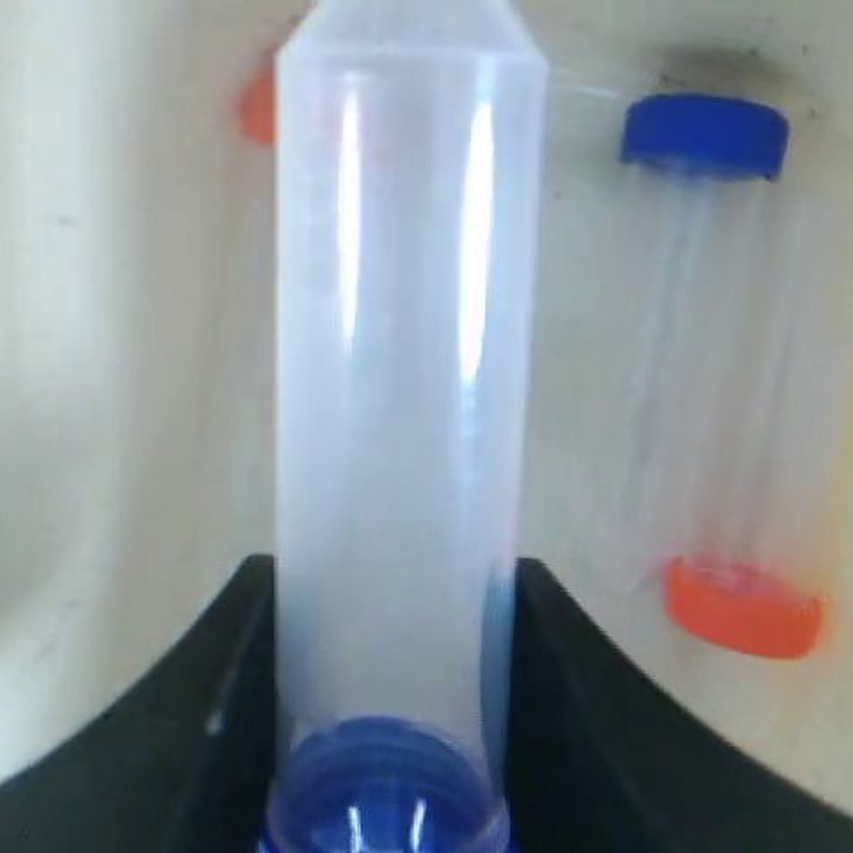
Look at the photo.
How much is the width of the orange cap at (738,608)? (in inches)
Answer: 0.8
